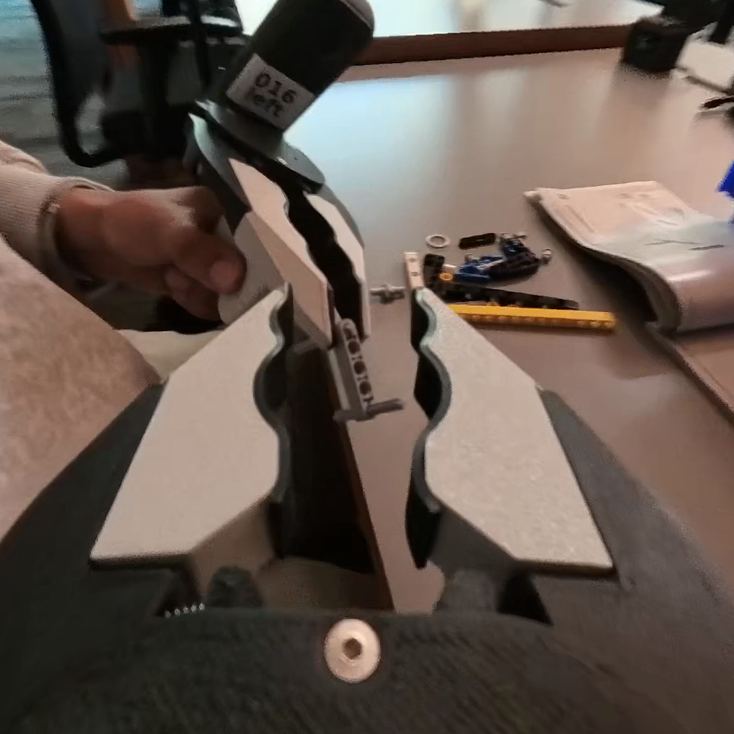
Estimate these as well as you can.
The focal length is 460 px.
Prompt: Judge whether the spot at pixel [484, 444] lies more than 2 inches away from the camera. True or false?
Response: true

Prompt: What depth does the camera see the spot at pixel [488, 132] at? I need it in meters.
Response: Around 0.491 meters.

